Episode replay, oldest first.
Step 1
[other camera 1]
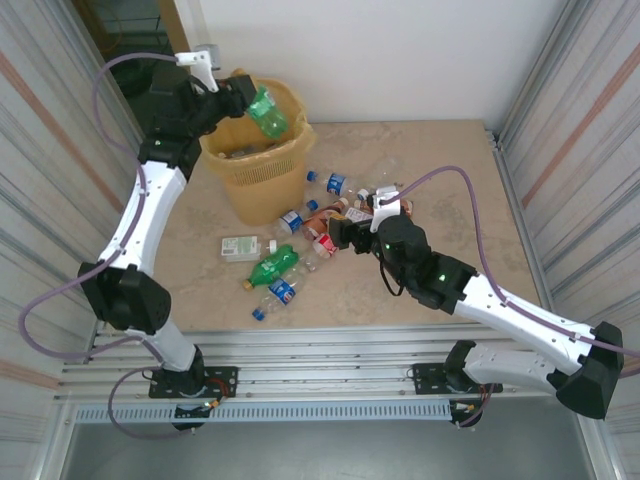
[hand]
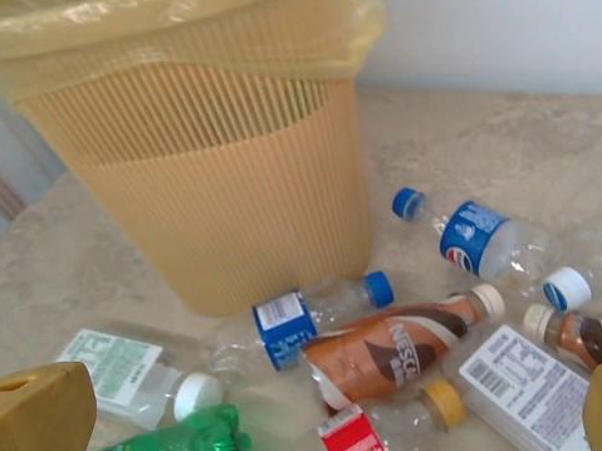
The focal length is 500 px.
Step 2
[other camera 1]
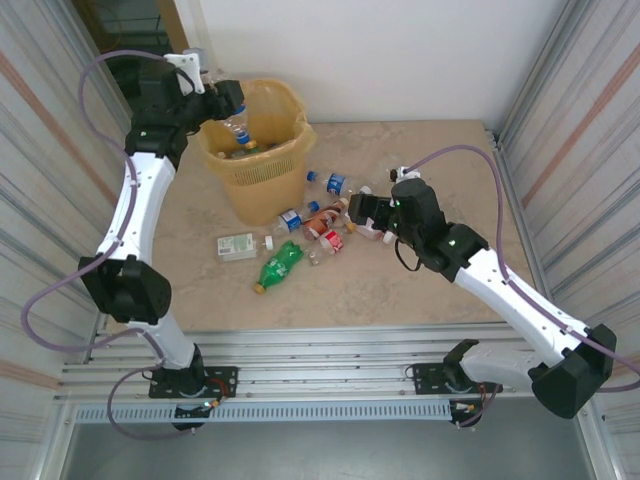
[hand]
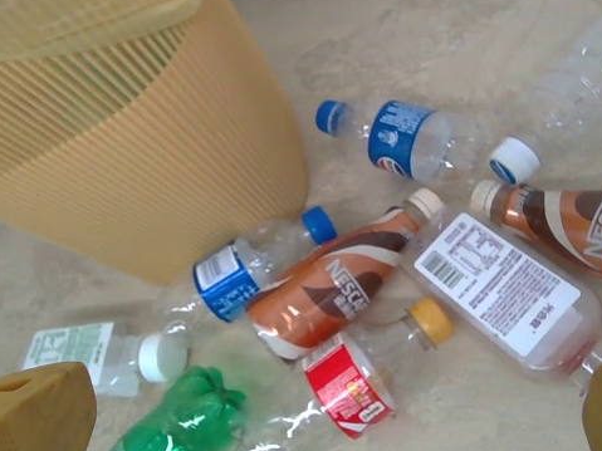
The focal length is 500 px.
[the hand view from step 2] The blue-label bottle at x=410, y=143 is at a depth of 0.365 metres.
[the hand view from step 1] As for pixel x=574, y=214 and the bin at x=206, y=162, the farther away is pixel x=574, y=214.
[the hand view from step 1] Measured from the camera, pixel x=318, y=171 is 0.353 metres away.
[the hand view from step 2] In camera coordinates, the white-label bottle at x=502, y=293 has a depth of 0.302 metres.
